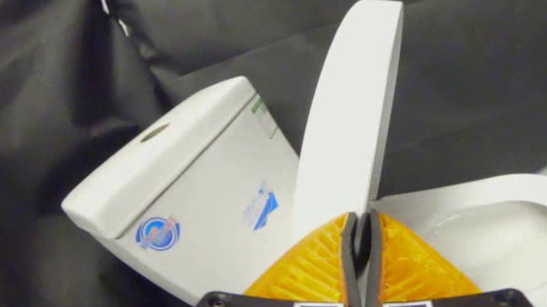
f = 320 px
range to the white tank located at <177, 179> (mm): 333
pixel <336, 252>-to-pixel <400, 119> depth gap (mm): 562
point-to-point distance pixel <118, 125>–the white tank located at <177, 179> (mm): 266
